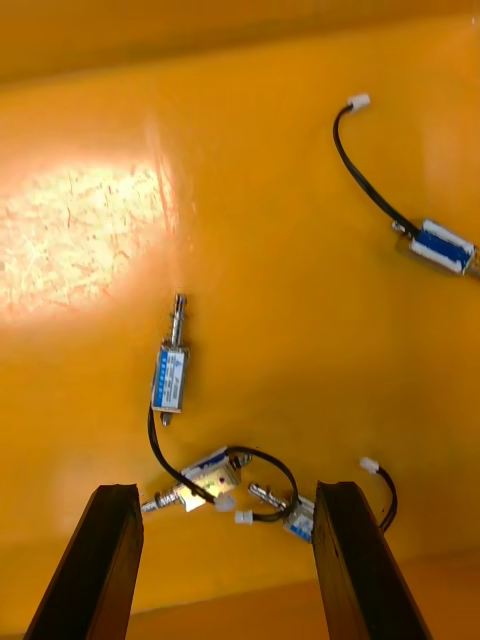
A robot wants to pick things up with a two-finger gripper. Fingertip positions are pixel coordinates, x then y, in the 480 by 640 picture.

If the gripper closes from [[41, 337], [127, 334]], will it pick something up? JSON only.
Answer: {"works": false, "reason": "misses"}

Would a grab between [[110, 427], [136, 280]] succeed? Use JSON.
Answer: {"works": false, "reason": "misses"}

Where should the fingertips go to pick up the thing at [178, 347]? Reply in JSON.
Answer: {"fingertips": [[136, 342], [213, 353]]}

